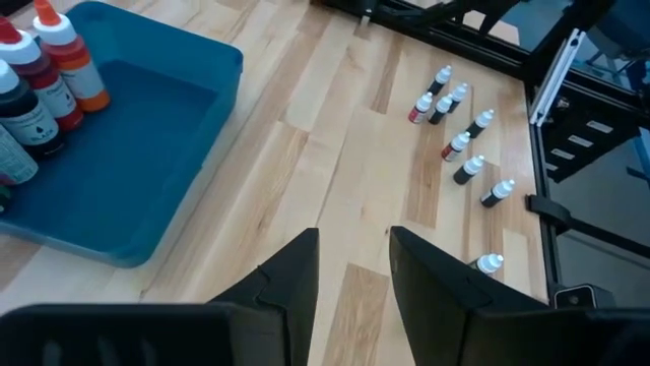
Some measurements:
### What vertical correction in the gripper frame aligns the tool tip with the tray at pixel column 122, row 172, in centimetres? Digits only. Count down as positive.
4.6

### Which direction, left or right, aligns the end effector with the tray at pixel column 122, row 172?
left

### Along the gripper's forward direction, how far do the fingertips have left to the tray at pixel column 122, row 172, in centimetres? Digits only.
22.1

